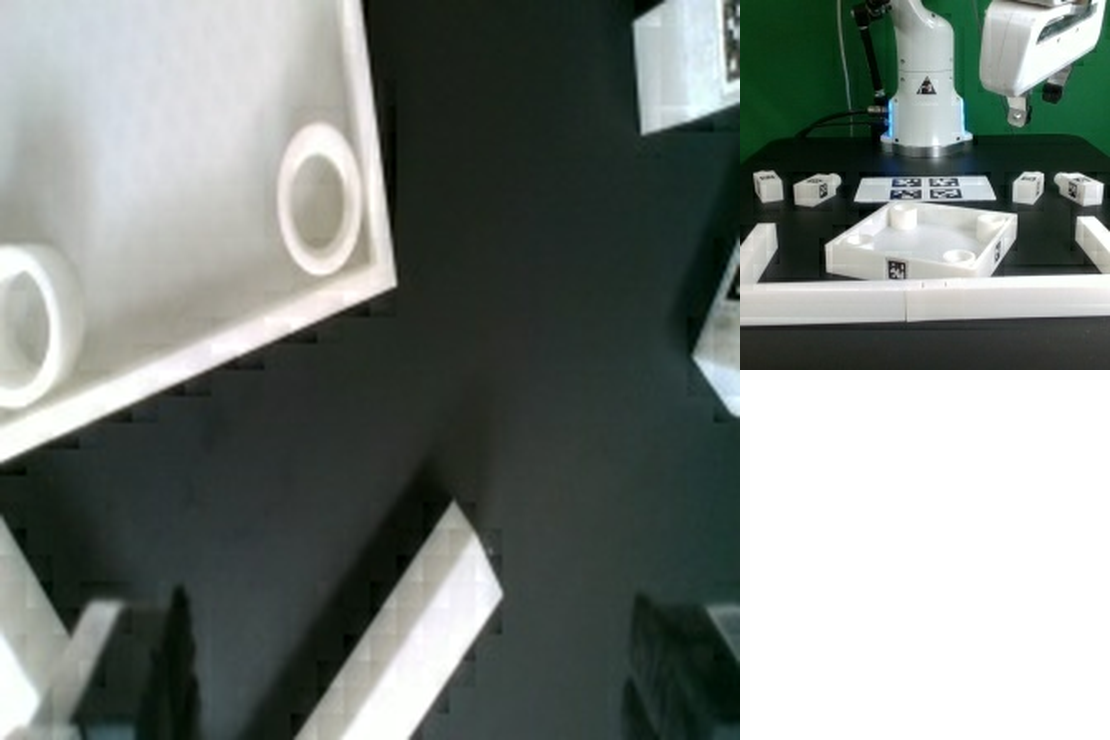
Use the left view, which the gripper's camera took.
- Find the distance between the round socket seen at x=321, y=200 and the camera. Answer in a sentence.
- The round socket seen at x=321, y=200 sits about 226 mm away.
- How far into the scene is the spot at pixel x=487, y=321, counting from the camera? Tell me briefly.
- 247 mm.
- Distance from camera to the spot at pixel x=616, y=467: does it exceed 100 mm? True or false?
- True
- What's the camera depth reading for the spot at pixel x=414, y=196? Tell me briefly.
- Roughly 236 mm.
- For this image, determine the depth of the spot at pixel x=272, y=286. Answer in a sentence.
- The camera is 224 mm from the spot at pixel x=272, y=286.
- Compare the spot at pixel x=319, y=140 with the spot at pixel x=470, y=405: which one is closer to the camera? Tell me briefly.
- the spot at pixel x=319, y=140
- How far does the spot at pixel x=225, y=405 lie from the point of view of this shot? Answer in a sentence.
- I'd say 227 mm.
